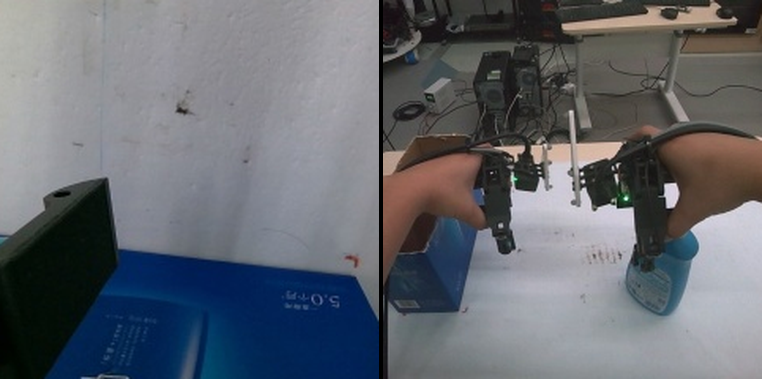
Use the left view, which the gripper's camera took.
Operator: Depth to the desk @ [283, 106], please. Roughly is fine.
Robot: 19 centimetres
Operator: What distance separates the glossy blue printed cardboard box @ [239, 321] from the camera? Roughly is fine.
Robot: 18 centimetres
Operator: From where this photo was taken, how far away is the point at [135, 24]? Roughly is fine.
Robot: 18 centimetres
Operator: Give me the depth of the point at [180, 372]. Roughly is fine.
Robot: 15 centimetres
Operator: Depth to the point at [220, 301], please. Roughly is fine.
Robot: 19 centimetres
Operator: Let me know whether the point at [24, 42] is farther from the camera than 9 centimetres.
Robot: Yes
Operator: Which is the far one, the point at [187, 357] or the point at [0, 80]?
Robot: The point at [0, 80]
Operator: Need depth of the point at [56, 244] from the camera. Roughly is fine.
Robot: 8 centimetres
